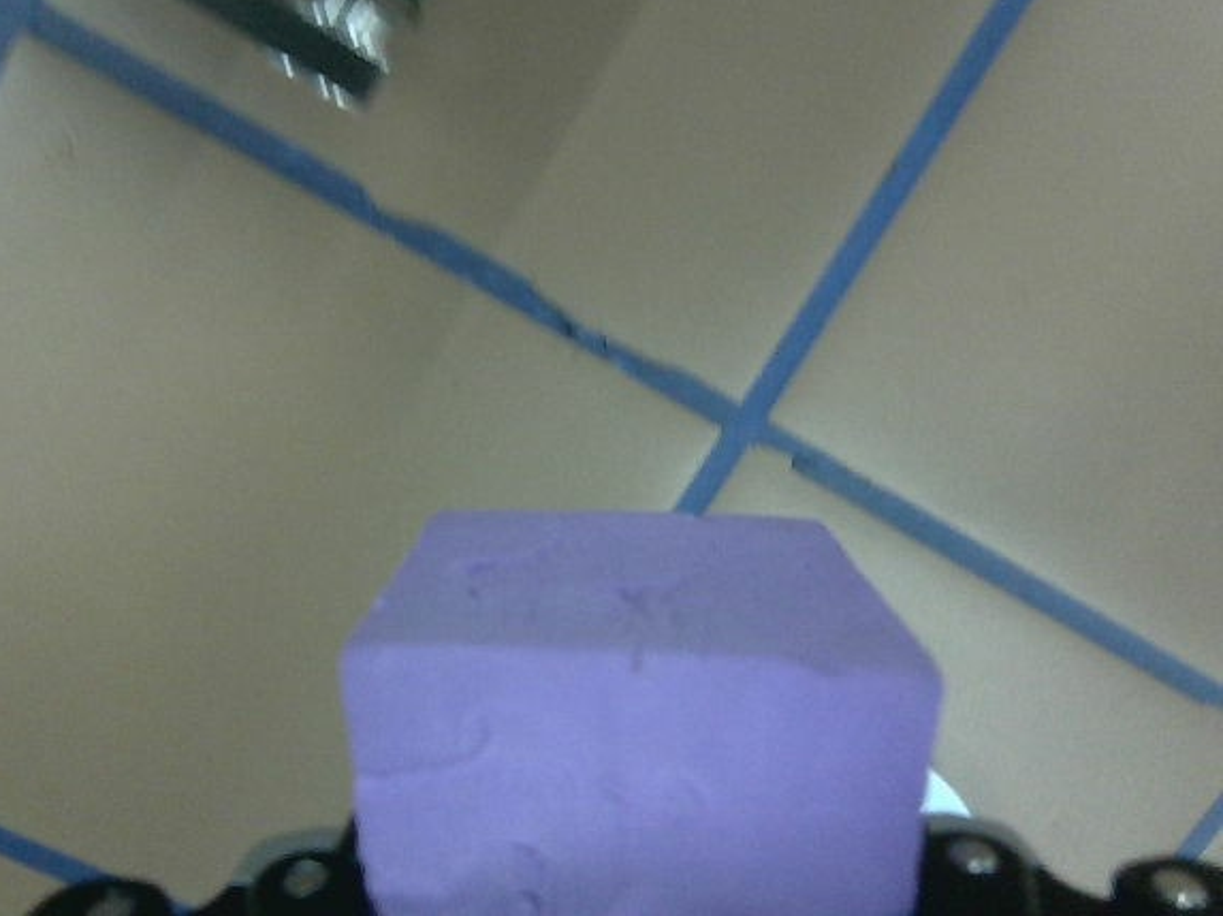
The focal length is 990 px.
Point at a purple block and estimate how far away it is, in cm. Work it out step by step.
Position in the image: (617, 714)
Edges: (348, 714), (935, 714)
Apparent size = 935 - 348 = 587 px
Real size: about 5.9 cm
Distance = focal length * real size / apparent size = 990 * 5.9 / 587 = 10.0 cm
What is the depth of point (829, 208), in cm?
30.2
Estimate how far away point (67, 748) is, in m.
0.318
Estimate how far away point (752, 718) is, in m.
0.099
